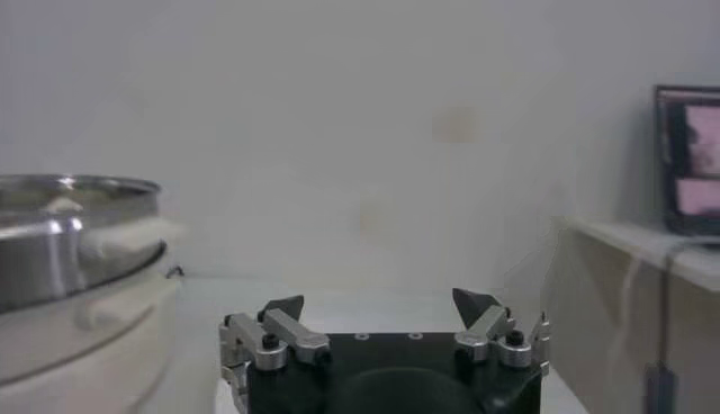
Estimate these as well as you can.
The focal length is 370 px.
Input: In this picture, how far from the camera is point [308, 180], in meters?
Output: Approximately 0.691 metres
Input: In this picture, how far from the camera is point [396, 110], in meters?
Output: Approximately 0.664 metres
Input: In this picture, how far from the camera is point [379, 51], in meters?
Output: Approximately 0.645 metres
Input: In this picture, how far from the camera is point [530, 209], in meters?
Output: Approximately 0.696 metres
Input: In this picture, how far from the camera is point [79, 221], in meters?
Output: Approximately 0.304 metres
